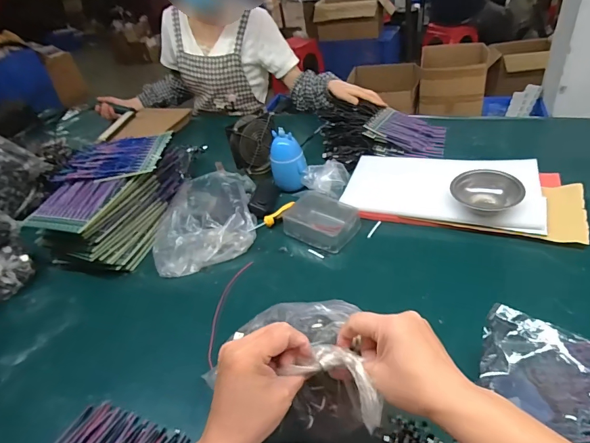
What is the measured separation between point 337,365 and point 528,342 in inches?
9.59

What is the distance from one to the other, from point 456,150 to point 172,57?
3.508ft

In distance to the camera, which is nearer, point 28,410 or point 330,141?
point 28,410

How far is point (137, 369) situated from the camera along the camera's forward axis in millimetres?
635

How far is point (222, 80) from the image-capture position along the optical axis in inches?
52.24

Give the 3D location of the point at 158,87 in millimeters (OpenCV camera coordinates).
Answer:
(-557, -552, 1607)

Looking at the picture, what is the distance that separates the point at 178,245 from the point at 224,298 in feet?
0.504

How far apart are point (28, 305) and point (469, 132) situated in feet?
3.603

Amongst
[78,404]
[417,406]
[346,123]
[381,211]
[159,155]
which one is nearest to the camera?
[417,406]

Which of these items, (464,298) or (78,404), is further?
(464,298)

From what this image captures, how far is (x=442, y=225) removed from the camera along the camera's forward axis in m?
0.738

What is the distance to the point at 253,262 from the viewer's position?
2.462 feet

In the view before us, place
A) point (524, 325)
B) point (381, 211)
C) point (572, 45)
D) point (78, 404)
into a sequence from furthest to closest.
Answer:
point (572, 45) → point (381, 211) → point (78, 404) → point (524, 325)

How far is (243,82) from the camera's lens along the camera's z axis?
1336 millimetres

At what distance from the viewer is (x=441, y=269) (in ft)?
2.319

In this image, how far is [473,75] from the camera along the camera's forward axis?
205.5 cm

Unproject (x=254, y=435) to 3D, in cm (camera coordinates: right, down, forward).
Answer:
(-3.2, 17.6, 31.4)

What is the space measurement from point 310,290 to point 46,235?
0.574 metres

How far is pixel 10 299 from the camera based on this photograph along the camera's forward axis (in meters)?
0.811

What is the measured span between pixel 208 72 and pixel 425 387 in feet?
4.187

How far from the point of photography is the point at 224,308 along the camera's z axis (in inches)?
26.74

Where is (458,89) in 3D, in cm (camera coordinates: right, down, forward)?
(93.6, -75.6, 209.2)

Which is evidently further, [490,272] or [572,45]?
[572,45]
